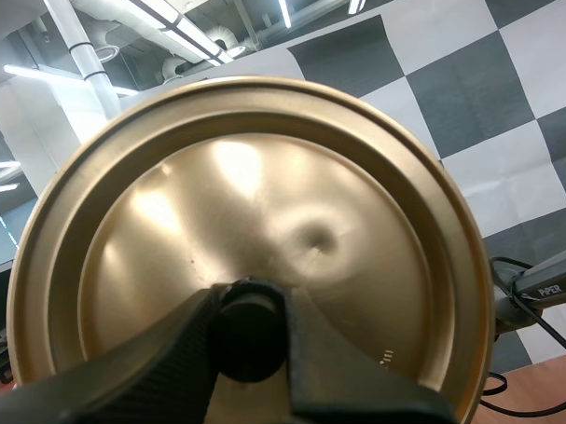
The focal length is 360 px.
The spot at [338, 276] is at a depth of 5.8 inches.
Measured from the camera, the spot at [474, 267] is 5.4 inches away.
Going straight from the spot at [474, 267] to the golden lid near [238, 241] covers 3.7 inches.
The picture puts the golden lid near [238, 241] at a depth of 5.8 inches.
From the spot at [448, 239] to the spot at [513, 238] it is 22.8 inches.
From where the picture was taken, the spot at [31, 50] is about 133.6 inches away.
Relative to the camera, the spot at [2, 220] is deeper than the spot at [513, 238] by 167.6 inches.
